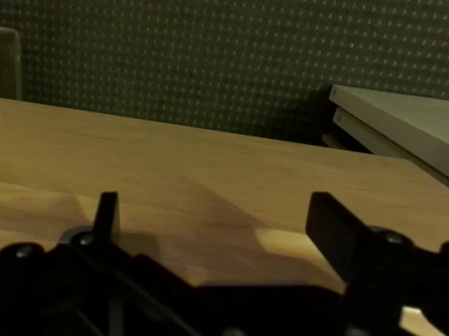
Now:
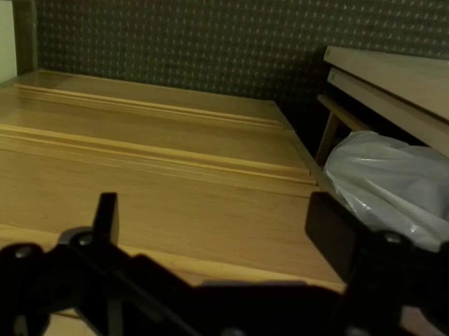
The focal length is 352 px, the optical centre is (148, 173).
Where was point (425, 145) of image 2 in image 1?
out of view
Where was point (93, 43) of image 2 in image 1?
[81, 77]
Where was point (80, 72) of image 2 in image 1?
[67, 107]
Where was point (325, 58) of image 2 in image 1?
[330, 97]
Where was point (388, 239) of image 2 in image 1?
on the gripper
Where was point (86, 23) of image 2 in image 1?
[74, 56]
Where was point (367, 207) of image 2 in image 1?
hidden
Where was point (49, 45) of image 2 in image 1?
[34, 79]
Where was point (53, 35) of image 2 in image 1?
[38, 68]
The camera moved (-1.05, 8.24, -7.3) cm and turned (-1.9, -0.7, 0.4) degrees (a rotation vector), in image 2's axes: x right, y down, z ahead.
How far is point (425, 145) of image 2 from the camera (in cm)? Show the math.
In image 1: out of view, so can't triangulate
Depth ≈ 49.3 cm
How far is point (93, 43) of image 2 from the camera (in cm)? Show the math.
In image 1: (81, 77)
Lens distortion: small
Without the rotation = (81, 77) rotated by (1.9, 0.7, -0.4) degrees = (84, 65)
Parallax in y = 65 - 43 = 22 px
Pixels from centre = 65 - 173 = -108 px
Depth = (focal length · move down - pixels from centre · move ahead) / parallax = (352 · 8.24 - (-108) · (-7.3)) / 22 = (2900.48 - 788.4) / 22 = 2112.08 / 22 = 96.0 cm
